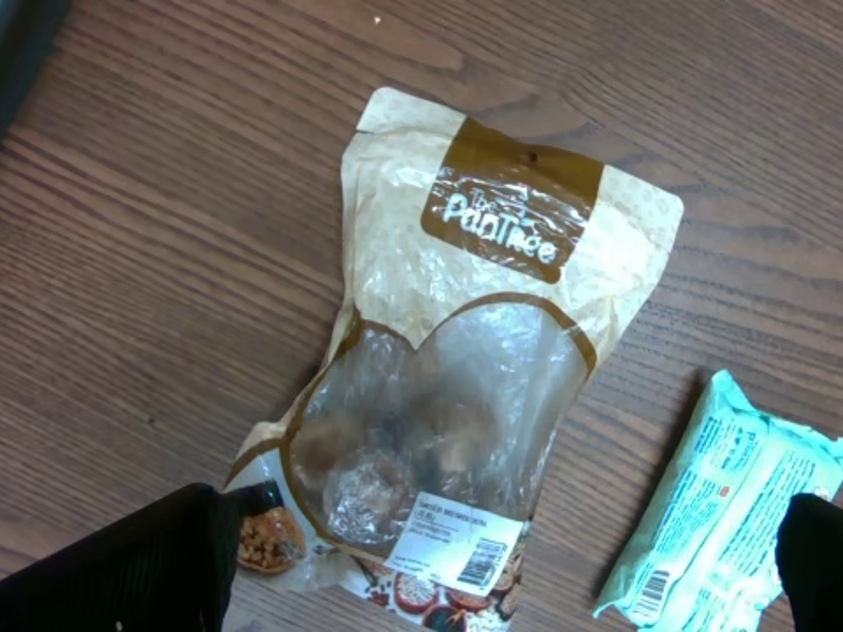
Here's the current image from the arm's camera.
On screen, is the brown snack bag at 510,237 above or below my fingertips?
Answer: The brown snack bag at 510,237 appears above the fingertips in the image.
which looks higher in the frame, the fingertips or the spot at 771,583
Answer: In the frame, the fingertips appear higher than the spot at 771,583.
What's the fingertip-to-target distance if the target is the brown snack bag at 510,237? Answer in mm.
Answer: 171 mm, roughly.
